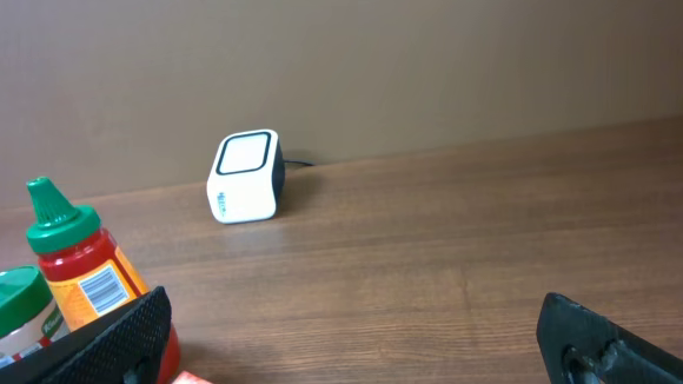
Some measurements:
Q: In its own camera frame, must the tool tip rise or drop to point straight at the jar near [21, 317]?
A: down
Q: What forward advance puts the fingertips level with the bottle near [94, 282]? Measure in meters.
A: 0.128
Q: In which lateral direction, left or right, does the jar near [21, 317] sit relative to the gripper?
A: left
Q: Along the tool's pointing axis, how far past the tip is the jar near [21, 317]? Measure in meters.
A: 0.143
